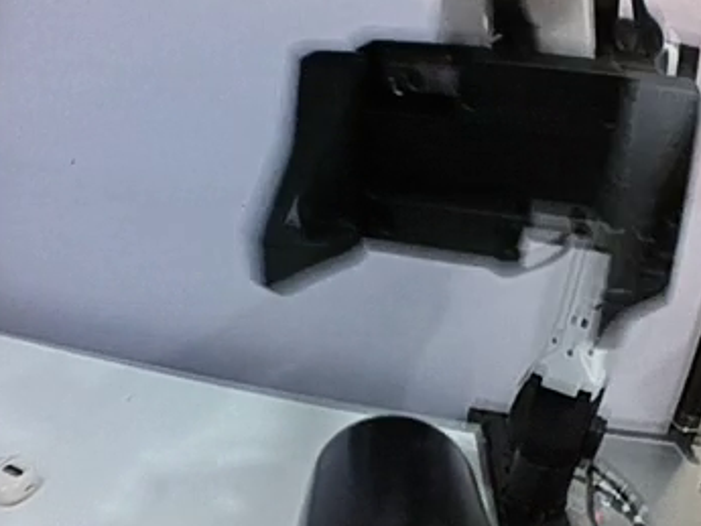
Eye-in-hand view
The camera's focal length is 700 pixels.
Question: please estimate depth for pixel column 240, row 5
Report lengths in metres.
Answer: 0.772 m

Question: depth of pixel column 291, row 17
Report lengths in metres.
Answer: 0.771 m

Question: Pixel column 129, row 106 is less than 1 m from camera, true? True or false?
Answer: True

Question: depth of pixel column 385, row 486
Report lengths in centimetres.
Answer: 8.6 cm

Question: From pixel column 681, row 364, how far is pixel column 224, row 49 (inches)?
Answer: 27.5 in

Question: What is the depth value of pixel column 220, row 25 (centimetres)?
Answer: 78.0 cm

